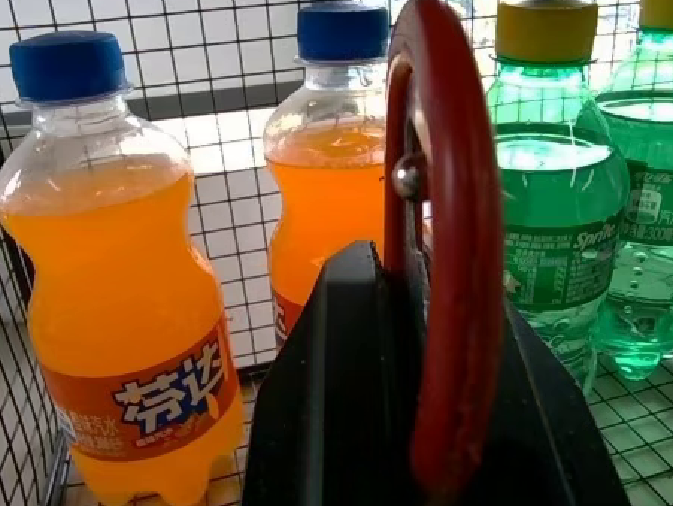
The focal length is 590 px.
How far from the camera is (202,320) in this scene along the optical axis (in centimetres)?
20.0

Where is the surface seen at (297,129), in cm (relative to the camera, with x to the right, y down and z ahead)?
(-1.3, -4.2, 19.8)

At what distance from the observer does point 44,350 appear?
198mm

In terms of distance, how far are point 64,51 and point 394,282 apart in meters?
0.14

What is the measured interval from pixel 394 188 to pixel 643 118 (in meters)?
0.20

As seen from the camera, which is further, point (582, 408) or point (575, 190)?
point (575, 190)

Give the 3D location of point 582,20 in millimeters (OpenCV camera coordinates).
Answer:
(75, -71, 176)

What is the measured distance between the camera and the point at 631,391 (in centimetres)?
26.6

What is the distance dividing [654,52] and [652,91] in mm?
16

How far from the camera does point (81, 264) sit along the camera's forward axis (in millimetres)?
180

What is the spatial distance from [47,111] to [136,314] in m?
0.07

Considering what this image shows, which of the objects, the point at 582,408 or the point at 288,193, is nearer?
the point at 582,408

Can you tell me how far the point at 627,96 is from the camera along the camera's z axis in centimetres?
23.3

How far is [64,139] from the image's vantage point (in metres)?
0.18

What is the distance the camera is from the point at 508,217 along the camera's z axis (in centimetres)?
19.6

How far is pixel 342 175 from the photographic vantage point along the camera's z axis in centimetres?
19.1

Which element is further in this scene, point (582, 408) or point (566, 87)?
point (566, 87)
